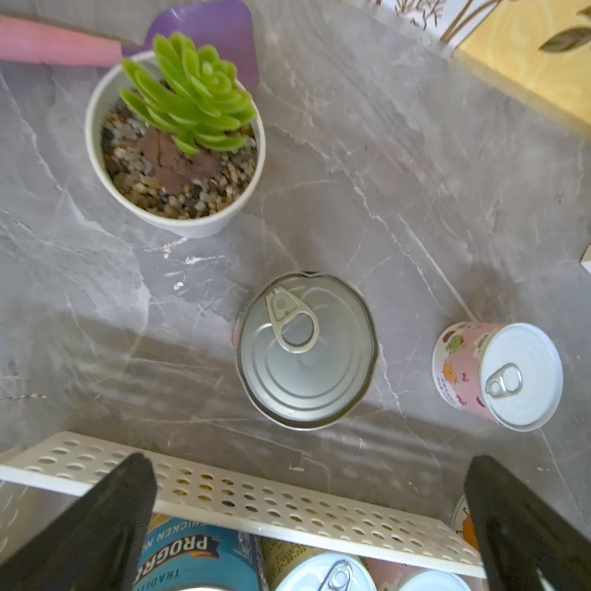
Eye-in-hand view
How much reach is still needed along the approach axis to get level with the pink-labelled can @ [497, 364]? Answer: 0.135 m
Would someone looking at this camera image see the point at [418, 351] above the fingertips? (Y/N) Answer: Y
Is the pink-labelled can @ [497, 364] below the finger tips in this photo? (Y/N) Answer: N
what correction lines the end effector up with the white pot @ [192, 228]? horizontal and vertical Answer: 0.063 m left; 0.032 m up
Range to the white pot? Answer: 0.185 m
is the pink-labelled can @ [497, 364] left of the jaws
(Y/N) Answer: N
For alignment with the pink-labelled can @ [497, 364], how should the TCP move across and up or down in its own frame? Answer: 0.145 m right; 0.073 m down
